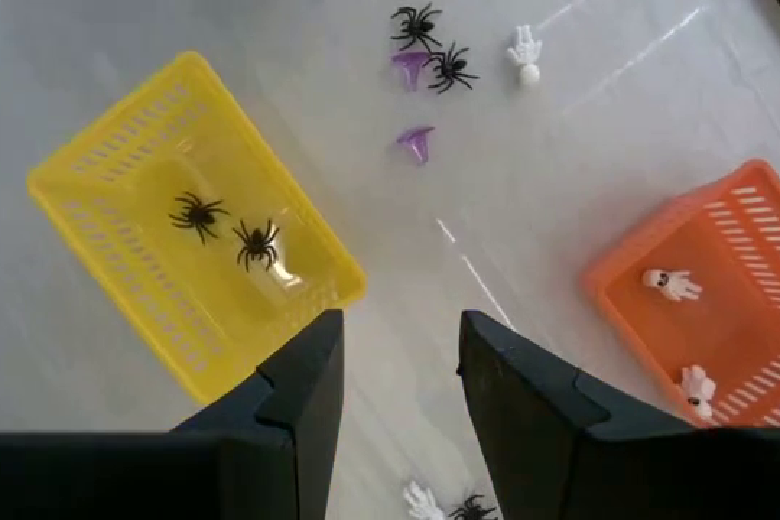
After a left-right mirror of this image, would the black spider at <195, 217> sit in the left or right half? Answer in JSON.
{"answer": "right"}

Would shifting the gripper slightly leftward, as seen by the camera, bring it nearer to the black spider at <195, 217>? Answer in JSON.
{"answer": "yes"}

